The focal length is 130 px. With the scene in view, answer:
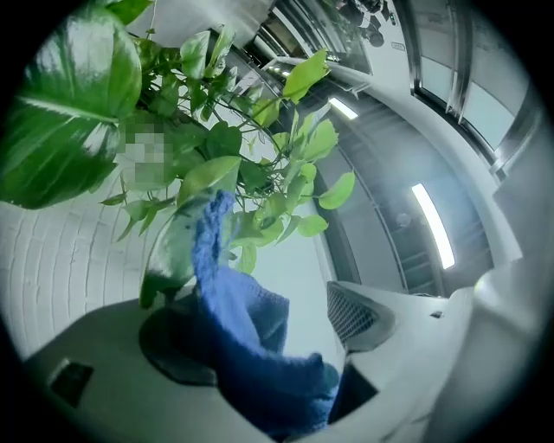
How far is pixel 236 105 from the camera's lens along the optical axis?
311 mm

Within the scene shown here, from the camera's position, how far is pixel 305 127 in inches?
13.80

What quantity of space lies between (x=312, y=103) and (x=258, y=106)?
4.282 meters

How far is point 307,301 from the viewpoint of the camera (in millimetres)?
1032

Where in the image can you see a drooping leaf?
(174, 252)

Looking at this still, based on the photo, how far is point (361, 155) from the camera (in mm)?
2172

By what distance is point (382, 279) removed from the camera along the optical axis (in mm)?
1400

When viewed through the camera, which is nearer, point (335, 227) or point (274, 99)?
point (274, 99)

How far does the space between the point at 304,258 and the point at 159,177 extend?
4.247 feet

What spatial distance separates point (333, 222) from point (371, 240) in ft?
2.317

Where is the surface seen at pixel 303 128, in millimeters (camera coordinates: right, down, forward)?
(87, -290, 360)

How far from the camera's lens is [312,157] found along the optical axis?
229mm

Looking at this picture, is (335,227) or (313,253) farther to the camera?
(335,227)

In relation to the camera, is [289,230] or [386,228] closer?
[289,230]

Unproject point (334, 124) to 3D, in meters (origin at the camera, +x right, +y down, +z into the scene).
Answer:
(1.450, -2.367, 2.642)

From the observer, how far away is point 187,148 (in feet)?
0.625

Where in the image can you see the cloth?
(247, 330)

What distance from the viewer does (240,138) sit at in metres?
0.313

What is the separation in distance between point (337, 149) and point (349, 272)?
223.1 cm
